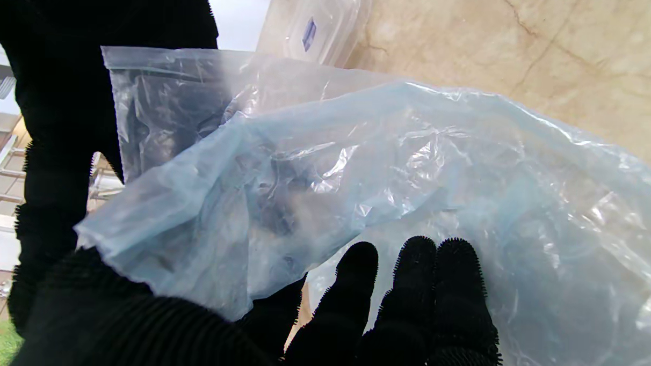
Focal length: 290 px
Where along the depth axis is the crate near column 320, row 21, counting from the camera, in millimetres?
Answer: Roughly 348mm.
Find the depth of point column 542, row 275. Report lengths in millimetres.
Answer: Point column 542, row 275 sits about 112mm away.
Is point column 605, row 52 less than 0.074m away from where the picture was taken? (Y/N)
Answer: N
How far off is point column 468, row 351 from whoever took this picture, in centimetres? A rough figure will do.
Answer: 7cm from the camera.
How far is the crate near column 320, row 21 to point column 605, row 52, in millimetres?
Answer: I get 296mm.
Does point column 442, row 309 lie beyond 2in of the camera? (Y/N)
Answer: Y
